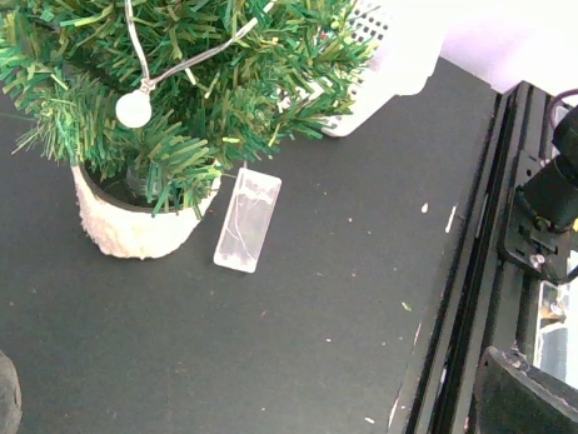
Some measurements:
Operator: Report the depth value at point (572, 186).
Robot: about 20.0 inches
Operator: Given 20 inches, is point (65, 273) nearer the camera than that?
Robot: yep
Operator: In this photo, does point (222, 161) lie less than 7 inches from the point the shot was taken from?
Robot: nope
